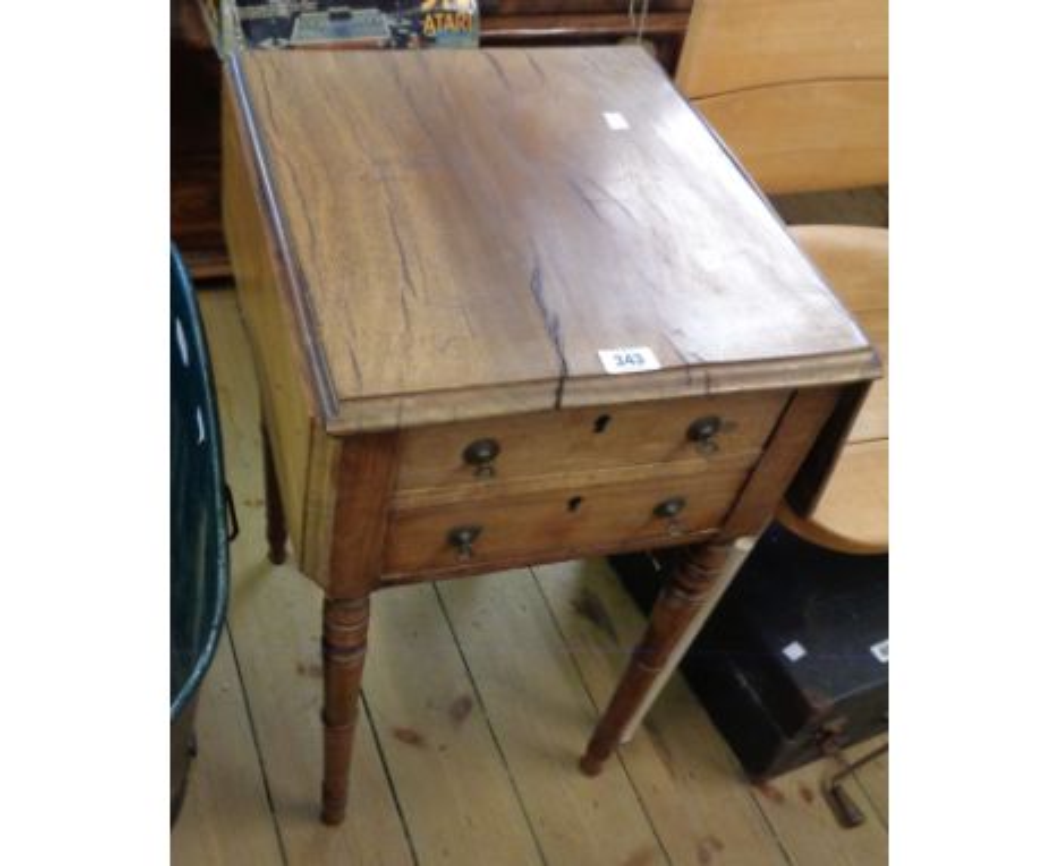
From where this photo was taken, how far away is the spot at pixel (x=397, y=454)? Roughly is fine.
1.3 meters
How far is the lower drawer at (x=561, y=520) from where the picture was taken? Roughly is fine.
1.5 meters
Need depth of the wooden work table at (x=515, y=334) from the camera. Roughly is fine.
1.3 meters
